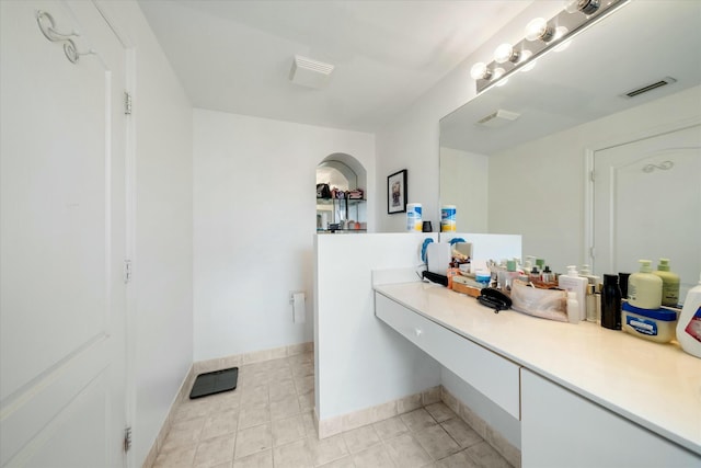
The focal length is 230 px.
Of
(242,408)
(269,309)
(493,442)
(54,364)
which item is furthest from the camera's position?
(269,309)

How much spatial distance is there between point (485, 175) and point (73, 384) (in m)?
1.94

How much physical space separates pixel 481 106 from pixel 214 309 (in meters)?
2.52

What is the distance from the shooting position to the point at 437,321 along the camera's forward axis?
2.85 ft

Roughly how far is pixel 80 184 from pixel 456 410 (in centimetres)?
216

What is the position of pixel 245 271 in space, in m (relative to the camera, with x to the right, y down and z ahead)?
(-0.96, 0.34, 2.12)

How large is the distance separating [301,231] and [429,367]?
156cm

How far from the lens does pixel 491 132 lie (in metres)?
1.35

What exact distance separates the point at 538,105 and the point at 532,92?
0.08 meters

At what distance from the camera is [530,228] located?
1143mm

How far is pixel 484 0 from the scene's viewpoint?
1.08 metres

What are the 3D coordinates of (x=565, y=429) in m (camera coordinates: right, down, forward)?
(0.48, 0.43, 0.51)

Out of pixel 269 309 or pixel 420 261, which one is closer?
pixel 420 261

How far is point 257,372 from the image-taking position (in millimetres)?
1972

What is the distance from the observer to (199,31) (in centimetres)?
124

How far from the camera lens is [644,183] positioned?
30.8 inches

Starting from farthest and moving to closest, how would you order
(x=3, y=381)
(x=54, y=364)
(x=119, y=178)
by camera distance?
(x=119, y=178) > (x=54, y=364) > (x=3, y=381)

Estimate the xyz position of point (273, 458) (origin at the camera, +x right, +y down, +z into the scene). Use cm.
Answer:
(-40, 116, 119)

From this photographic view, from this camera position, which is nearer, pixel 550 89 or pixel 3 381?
pixel 3 381

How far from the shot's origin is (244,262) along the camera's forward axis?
2115 mm

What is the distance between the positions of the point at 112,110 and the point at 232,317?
1.71 m

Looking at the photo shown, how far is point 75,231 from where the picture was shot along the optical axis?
0.70 meters
